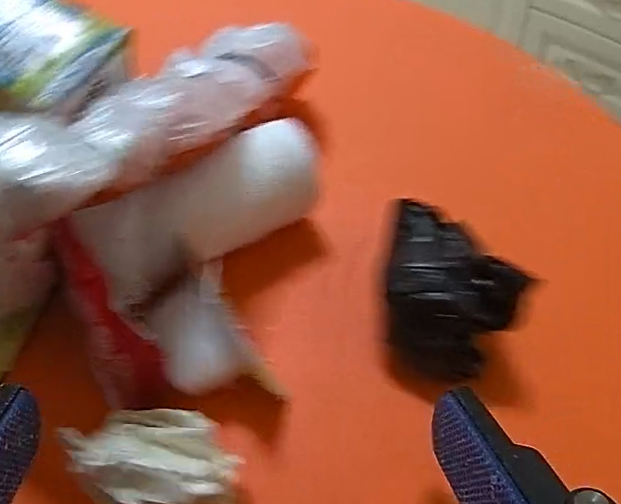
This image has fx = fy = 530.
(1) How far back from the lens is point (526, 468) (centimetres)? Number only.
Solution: 8.2
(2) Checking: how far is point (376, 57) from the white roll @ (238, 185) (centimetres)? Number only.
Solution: 14.1
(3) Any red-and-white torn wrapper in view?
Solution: yes
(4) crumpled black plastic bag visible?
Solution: yes
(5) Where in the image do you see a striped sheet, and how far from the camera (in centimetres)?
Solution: no striped sheet in this image
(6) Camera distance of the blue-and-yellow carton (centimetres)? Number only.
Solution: 11.9
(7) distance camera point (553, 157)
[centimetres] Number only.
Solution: 20.9
